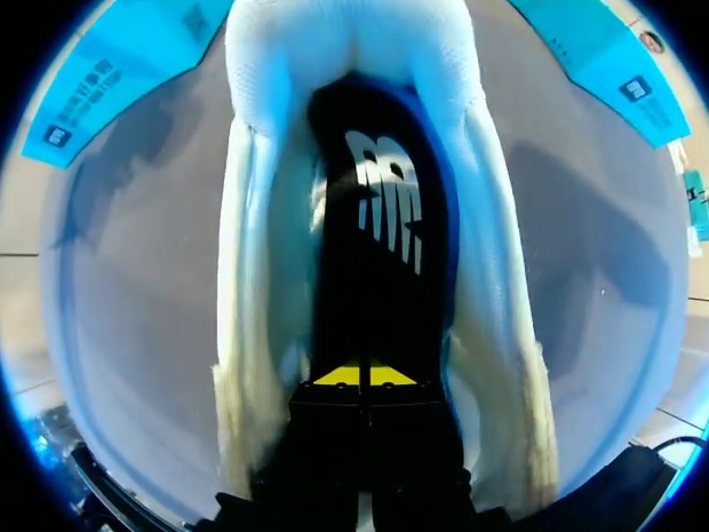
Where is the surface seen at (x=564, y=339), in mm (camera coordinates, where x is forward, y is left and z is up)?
(130, -165, -57)

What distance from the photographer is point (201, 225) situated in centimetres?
13.4

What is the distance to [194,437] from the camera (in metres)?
0.14

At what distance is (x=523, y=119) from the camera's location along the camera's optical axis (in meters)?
0.13

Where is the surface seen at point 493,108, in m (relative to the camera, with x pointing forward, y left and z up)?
(0.130, -0.103, 0.121)

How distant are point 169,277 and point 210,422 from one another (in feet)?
0.38

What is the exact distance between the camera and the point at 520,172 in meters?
0.13

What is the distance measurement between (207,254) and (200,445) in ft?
0.56

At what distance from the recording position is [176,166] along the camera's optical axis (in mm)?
134

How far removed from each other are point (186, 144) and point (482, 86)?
23.2 centimetres

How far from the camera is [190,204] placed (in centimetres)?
13.4

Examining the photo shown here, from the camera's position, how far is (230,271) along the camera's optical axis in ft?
0.18

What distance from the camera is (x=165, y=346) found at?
0.14 m

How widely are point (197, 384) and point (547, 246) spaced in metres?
0.27
